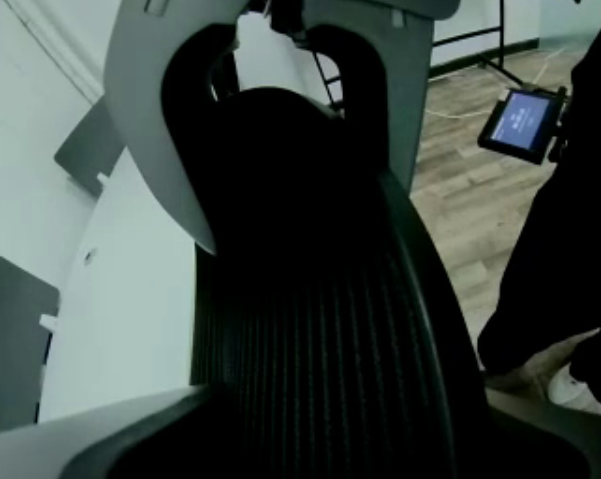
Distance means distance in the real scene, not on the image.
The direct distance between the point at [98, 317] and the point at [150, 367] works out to 29.1 cm.
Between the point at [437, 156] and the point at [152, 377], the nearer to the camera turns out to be the point at [152, 377].
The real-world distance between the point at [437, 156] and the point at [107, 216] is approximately 163.1 cm.
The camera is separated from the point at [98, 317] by 67.1 cm.
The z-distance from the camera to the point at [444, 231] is 122.5 cm.
